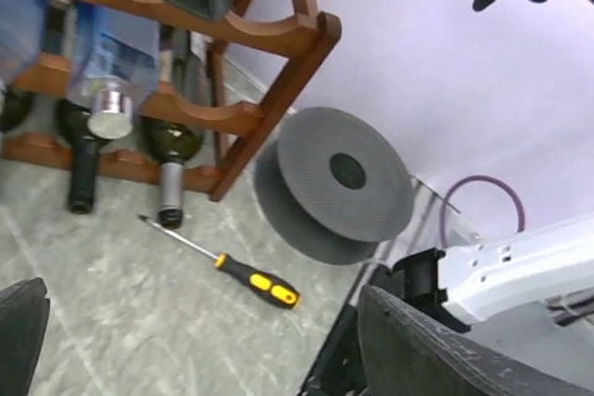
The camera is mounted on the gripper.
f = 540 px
Which direction, right or left, would a robot push the screwdriver at x=270, y=287 to get it to the blue bottle at x=112, y=85?
Answer: Left
Is it true that advancing the gripper 17 centimeters would make its fingertips undershoot the blue bottle at x=112, y=85? (yes/no)
Answer: Yes
Relative to where the blue bottle at x=112, y=85 is in the frame, is the screwdriver at x=270, y=287 up or down?
Answer: Down
